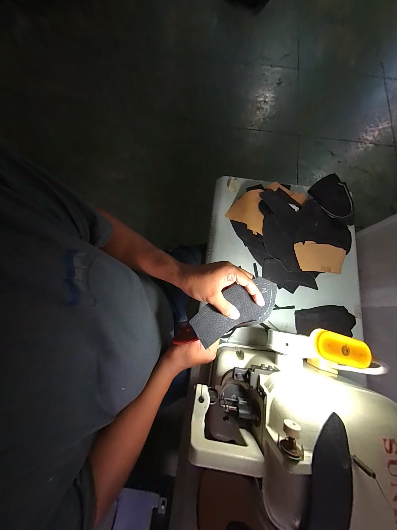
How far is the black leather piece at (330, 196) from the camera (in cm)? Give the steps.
Opposite edges: (315, 183), (353, 222)
Real span ≈ 19.0 cm
Span in pixels = √((353 - 315)² + (222 - 183)²) = 54 px
Focal length ≈ 170 px
Distance from the camera = focal length × real span / span in pixels = 170 × 19.0 / 54 = 59.8 cm
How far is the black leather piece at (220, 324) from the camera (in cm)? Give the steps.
Opposite edges: (192, 328), (277, 289)
Real span ≈ 17.7 cm
Span in pixels = √((277 - 192)² + (328 - 289)²) = 94 px
Distance from the camera = focal length × real span / span in pixels = 170 × 17.7 / 94 = 32.0 cm
